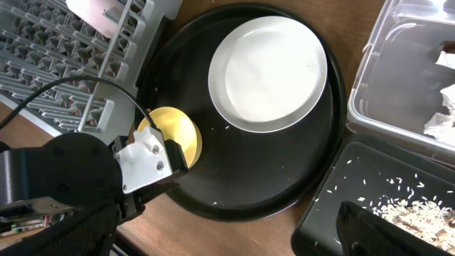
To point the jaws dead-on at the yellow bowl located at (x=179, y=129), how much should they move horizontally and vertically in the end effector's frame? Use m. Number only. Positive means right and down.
-0.077, 0.089

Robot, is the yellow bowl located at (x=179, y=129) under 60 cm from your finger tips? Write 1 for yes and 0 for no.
1

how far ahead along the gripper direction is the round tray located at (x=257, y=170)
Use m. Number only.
0.238

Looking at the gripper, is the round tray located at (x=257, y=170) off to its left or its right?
right

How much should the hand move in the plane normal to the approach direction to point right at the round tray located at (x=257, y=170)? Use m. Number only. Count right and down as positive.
0.049, 0.146

